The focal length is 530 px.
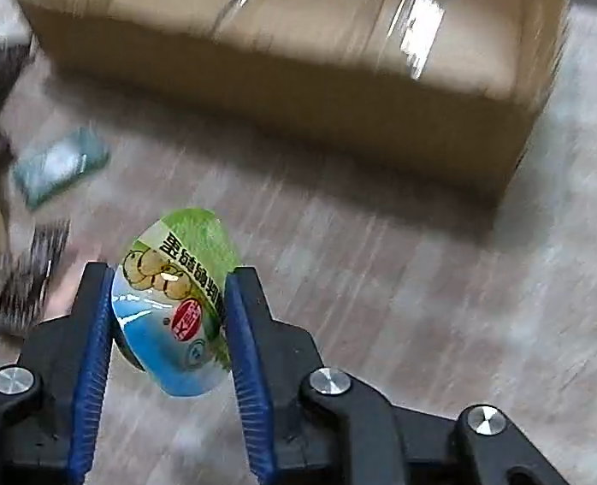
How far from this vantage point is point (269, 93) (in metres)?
0.20

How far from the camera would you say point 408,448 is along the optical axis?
7.4 cm

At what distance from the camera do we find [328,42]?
0.25 m

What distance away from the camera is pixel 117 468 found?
16.9 centimetres

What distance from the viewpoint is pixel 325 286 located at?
20.2cm

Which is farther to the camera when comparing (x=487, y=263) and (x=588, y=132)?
(x=588, y=132)

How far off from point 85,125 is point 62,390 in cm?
20.2

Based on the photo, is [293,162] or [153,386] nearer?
[153,386]

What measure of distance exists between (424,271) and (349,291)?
30 millimetres

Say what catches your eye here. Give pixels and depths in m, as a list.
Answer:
- green-and-blue jelly cup (178, 300): 0.106 m
- empty cardboard box (298, 18): 0.264 m
- dark wrapper (32, 279): 0.204 m
- small teal packet (62, 163): 0.230 m

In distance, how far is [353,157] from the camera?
226mm

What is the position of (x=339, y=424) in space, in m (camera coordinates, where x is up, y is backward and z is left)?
(-0.027, -0.076, -0.007)

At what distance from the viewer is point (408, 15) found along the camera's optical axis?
0.26 m

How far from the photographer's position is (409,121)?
7.30 inches

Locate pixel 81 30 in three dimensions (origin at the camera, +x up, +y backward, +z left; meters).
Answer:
(0.097, -0.212, 0.097)

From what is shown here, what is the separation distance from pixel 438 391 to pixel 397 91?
105 millimetres

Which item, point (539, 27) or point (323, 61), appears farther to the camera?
point (539, 27)

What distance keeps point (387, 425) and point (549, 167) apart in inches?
7.20
